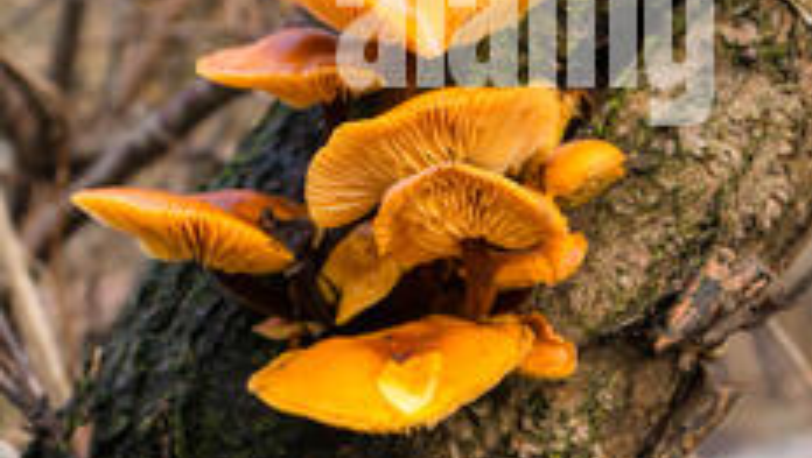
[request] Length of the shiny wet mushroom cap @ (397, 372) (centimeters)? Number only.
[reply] 4.5
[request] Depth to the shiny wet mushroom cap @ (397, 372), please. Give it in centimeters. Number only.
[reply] 26.2
